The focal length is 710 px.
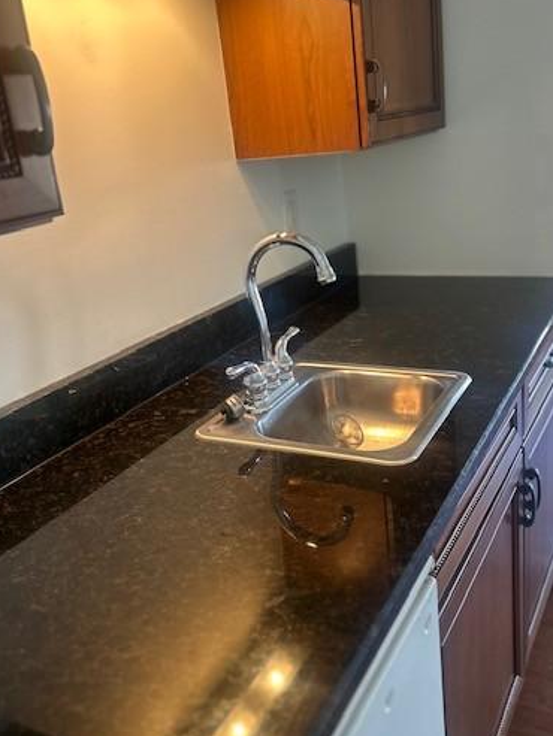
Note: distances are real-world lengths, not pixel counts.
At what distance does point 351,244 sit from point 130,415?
1.13 metres

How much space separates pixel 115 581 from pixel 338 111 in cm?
113

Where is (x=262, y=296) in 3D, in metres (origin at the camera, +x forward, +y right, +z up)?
(1.83, -0.04, 0.19)

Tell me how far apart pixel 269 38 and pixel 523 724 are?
1.73 metres

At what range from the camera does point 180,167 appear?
1540 millimetres

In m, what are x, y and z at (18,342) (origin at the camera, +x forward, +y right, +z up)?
(1.20, -0.43, 0.04)

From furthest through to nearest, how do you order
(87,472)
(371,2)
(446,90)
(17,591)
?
(446,90) > (371,2) > (87,472) > (17,591)

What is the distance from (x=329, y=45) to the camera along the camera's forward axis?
1531mm

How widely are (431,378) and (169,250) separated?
62cm

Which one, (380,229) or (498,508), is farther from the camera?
(380,229)

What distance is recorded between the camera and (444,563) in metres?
1.05

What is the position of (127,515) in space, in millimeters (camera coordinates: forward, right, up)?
(1047, -217, -216)

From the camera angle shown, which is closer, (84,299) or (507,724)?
(84,299)

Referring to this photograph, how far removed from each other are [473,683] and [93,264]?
3.37 feet

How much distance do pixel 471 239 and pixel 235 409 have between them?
114cm

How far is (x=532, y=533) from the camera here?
1678mm

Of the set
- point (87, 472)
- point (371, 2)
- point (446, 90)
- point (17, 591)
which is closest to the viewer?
point (17, 591)

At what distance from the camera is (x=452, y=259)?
7.10ft

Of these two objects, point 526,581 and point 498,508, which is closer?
point 498,508

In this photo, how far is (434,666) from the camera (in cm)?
98

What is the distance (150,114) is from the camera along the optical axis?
1444 millimetres

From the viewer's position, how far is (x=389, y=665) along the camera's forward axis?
0.83 meters

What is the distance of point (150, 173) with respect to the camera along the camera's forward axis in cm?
146
